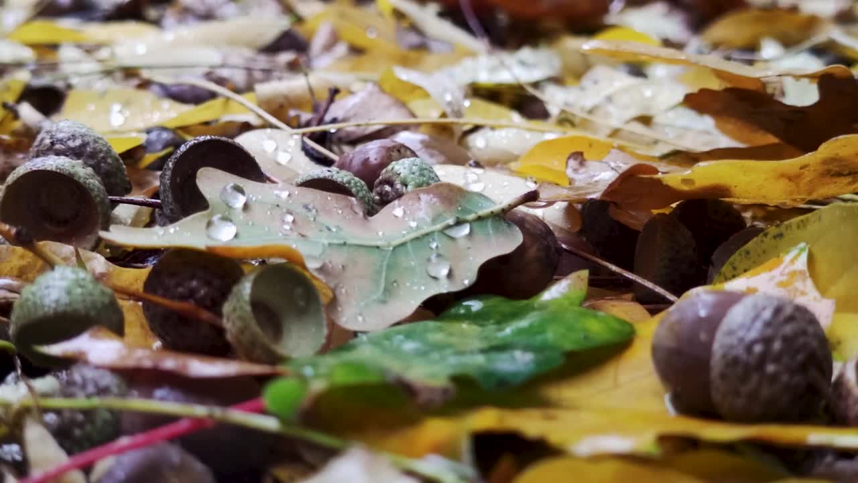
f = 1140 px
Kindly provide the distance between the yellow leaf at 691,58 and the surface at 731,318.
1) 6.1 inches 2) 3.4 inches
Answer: 2) 3.4 inches
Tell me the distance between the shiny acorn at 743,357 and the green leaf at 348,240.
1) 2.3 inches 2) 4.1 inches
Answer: 1) 2.3 inches
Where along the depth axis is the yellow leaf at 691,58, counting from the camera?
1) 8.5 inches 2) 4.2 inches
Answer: 1) 8.5 inches
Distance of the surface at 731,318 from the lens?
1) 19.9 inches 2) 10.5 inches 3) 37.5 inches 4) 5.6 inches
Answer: 4) 5.6 inches
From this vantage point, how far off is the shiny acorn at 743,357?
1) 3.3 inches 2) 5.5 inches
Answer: 2) 5.5 inches
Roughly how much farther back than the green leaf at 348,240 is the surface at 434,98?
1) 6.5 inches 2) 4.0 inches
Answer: 2) 4.0 inches
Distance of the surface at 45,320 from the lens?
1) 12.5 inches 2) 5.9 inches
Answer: 2) 5.9 inches
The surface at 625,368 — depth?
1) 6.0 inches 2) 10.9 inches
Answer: 1) 6.0 inches
